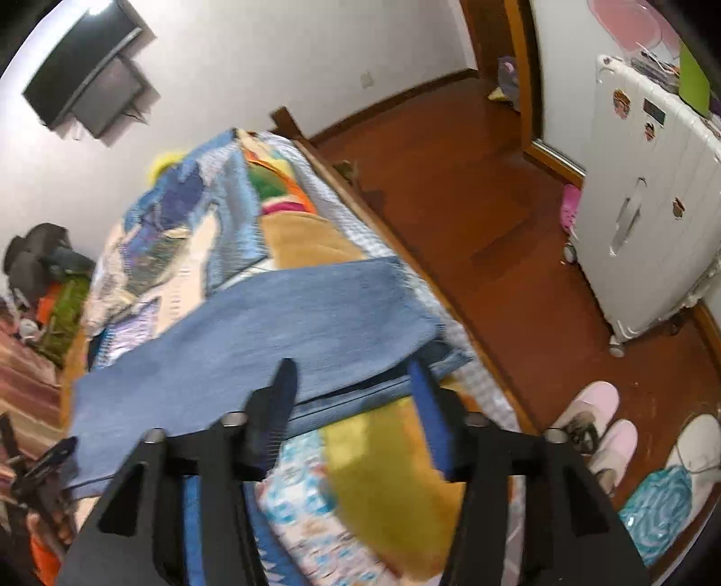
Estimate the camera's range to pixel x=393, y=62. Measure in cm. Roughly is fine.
Around 130 centimeters.
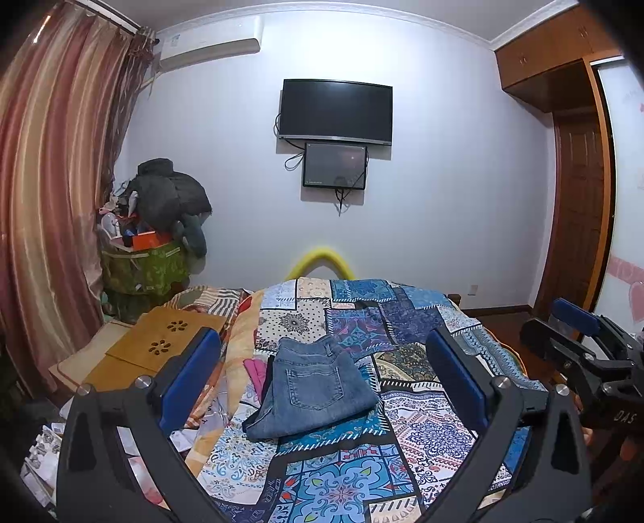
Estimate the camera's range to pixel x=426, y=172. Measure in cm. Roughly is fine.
Around 157 centimeters.
